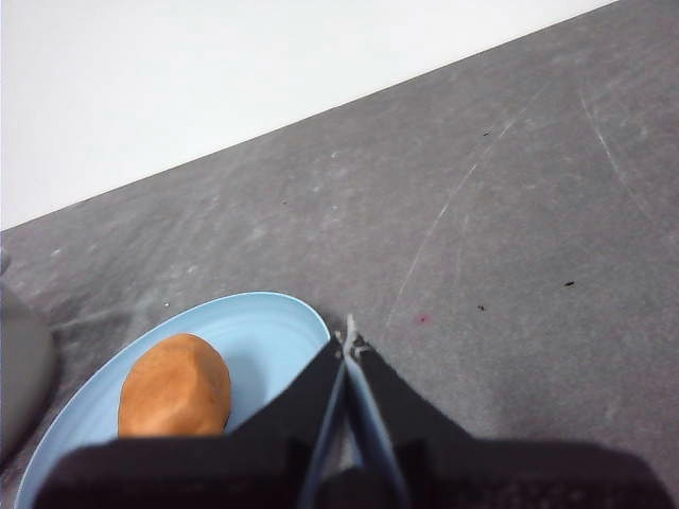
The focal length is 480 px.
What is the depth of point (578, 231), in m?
0.313
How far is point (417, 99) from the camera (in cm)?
63.1
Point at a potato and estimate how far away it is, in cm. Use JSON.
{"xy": [175, 387], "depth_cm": 25.0}
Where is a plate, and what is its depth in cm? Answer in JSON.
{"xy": [265, 325], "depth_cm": 34.3}
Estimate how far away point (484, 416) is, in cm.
23.5
